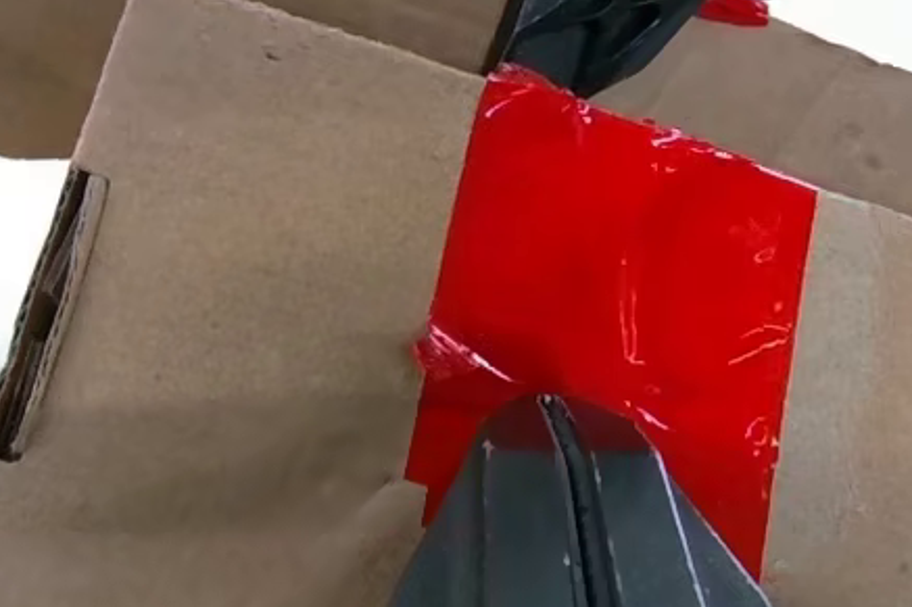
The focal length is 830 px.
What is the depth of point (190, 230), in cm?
9.5
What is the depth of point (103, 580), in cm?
8.7
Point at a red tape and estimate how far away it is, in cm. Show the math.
Location: (625, 261)
Edge pixels: (436, 289), (792, 348)
Apparent span = √((792 - 436)² + (348 - 289)²) = 361 px
Physical span ≈ 4.8 cm
Distance from the camera = focal length × physical span / apparent span = 830 × 4.8 / 361 = 11.0 cm
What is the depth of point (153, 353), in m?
0.092
